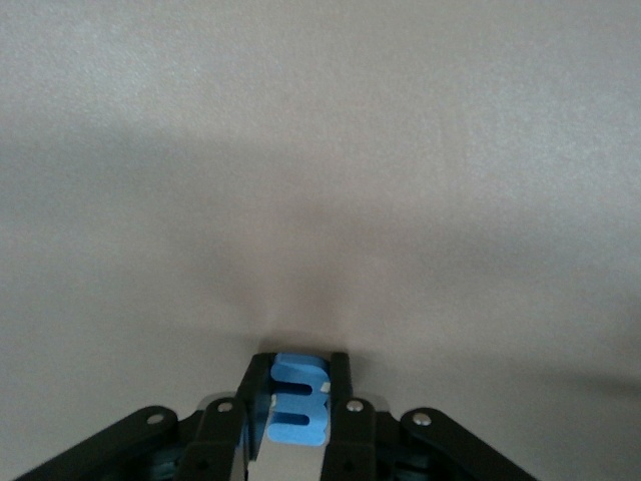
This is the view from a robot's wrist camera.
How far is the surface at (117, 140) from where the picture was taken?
5.5 in.
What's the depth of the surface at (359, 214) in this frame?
5.6 in.
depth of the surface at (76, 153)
5.6 in.
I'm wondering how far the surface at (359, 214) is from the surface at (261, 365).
2.7 in.
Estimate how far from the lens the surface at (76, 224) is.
5.8 in.
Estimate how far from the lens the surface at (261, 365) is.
5.9 in.
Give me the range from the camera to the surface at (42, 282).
6.0 in.
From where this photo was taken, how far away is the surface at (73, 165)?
5.6 in.
